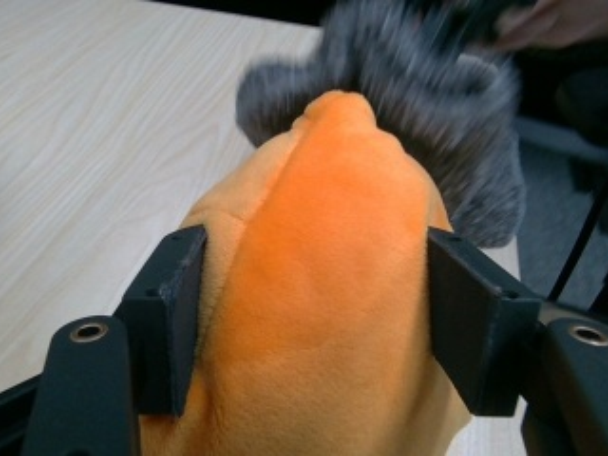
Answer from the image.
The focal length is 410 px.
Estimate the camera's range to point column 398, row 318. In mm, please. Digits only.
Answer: 85
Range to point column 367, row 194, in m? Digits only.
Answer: 0.094
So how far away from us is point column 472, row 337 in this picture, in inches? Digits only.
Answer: 3.0
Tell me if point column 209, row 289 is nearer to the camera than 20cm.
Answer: yes
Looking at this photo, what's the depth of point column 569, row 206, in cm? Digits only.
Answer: 128.2
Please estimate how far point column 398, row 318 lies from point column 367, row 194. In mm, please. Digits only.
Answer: 28
